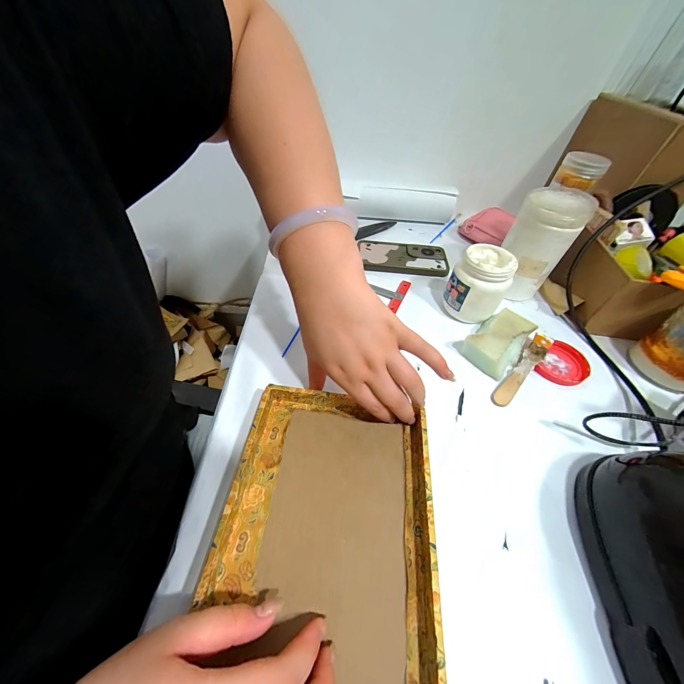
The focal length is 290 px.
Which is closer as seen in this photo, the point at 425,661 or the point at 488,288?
the point at 425,661

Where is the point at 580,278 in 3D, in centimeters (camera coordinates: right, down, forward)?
(36.8, -9.7, 45.0)

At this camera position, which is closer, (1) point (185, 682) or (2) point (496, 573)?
(1) point (185, 682)

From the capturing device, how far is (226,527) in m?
0.232

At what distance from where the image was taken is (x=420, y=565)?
0.239 metres

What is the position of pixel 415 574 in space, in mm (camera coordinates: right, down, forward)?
(59, 187, 234)

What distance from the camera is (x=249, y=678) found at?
158 millimetres

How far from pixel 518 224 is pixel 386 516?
0.415 m

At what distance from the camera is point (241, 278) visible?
84.4cm

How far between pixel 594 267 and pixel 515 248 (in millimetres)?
123

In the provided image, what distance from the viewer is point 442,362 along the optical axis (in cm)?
26.4

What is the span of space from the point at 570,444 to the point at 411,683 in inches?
10.51

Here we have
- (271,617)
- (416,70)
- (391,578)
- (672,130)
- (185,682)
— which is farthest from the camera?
(672,130)

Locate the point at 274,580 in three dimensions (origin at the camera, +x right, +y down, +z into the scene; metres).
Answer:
(-0.053, 0.186, 0.228)

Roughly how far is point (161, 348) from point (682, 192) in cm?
75.9

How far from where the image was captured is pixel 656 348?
37.4cm

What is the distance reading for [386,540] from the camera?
0.809ft

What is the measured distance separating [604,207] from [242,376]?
1.858 feet

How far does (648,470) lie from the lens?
0.248m

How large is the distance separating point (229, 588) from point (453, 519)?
7.68 inches

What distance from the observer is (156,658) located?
0.520ft

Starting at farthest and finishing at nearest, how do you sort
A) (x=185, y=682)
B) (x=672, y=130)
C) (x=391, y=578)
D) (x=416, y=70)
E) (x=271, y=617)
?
1. (x=672, y=130)
2. (x=416, y=70)
3. (x=391, y=578)
4. (x=271, y=617)
5. (x=185, y=682)

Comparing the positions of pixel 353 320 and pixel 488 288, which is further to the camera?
pixel 488 288
